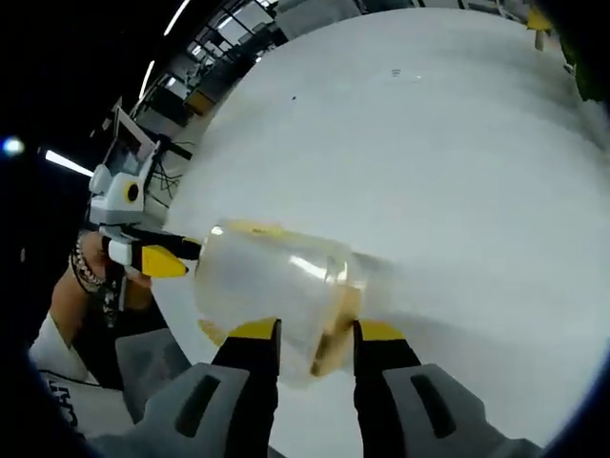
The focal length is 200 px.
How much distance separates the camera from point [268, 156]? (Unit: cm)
32.2 cm, roughly.
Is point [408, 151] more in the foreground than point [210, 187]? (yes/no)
Yes
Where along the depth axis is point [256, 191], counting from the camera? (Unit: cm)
It's about 30.6 cm away.
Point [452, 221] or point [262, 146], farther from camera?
It's point [262, 146].
